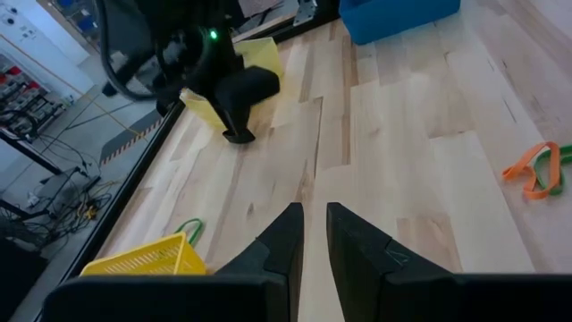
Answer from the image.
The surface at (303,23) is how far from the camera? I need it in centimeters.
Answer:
It's about 65.5 cm away.
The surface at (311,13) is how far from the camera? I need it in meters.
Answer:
The depth is 0.655 m.
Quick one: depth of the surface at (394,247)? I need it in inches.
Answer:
Estimated at 2.8 in.
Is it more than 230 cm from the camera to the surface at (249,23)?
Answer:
Yep.
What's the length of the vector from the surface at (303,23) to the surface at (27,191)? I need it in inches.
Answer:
Best guess: 154.5 in.
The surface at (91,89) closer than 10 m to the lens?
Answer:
Yep.
